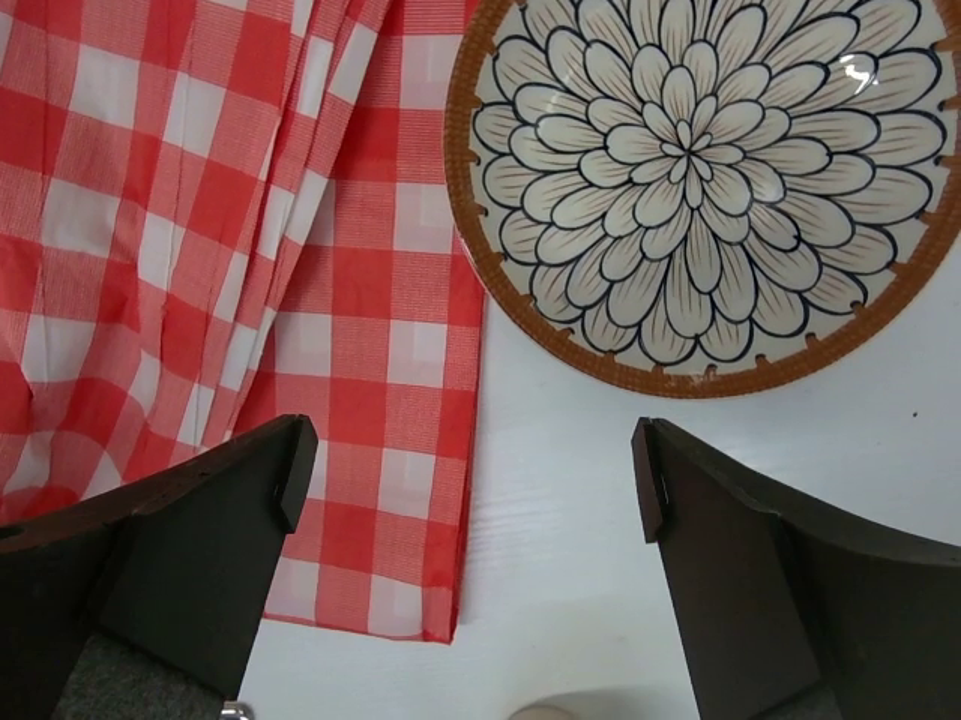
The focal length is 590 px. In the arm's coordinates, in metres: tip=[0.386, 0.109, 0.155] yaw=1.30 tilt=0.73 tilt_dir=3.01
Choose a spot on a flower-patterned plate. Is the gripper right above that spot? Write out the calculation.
Flower-patterned plate: pixel (706, 188)
Where the gripper would land: (520, 353)
Gap right in the picture ≈ 0.083 m
Gap up in the picture ≈ 0.076 m
Picture right, in the arm's axes = (cos(yaw), sin(yaw)) = (cos(1.30), sin(1.30)) = (0.267, 0.964)
Picture up, in the arm's axes = (-sin(yaw), cos(yaw)) = (-0.964, 0.267)
Move = gap right × picture right + gap up × picture up = 0.083 × (0.267, 0.964) + 0.076 × (-0.964, 0.267) = (-0.051, 0.100) m
Target = tip + move = (0.386, 0.109) + (-0.051, 0.100) = (0.335, 0.209) m
Distance to move = √((-0.051)² + 0.100²) = 0.112 m
Lined up (within 0.02 m)? 0.112 ≥ 0.02, so no
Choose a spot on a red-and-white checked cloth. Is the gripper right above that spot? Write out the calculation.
Red-and-white checked cloth: pixel (177, 308)
Where the gripper would land: (520, 353)
Gap right in the picture ≈ -0.156 m
Gap up in the picture ≈ 0.023 m
Picture right, in the arm's axes = (cos(yaw), sin(yaw)) = (cos(1.30), sin(1.30)) = (0.267, 0.964)
Picture up, in the arm's axes = (-sin(yaw), cos(yaw)) = (-0.964, 0.267)
Move = gap right × picture right + gap up × picture up = -0.156 × (0.267, 0.964) + 0.023 × (-0.964, 0.267) = (-0.064, -0.144) m
Target = tip + move = (0.386, 0.109) + (-0.064, -0.144) = (0.322, -0.035) m
Distance to move = √((-0.064)² + (-0.144)²) = 0.158 m
Lined up (within 0.02 m)? 0.158 ≥ 0.02, so no
